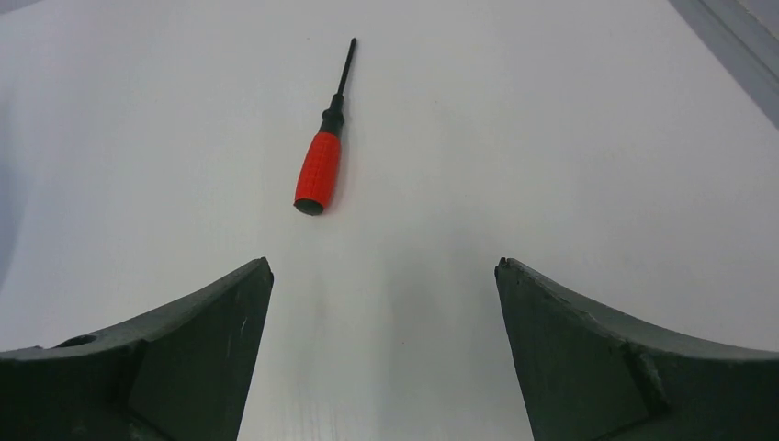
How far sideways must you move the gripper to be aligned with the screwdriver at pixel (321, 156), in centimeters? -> Left by 4.1 centimeters
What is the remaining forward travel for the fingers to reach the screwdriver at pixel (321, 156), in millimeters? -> 114 millimeters
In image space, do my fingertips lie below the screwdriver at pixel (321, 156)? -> Yes
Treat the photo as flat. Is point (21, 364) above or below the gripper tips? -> Below
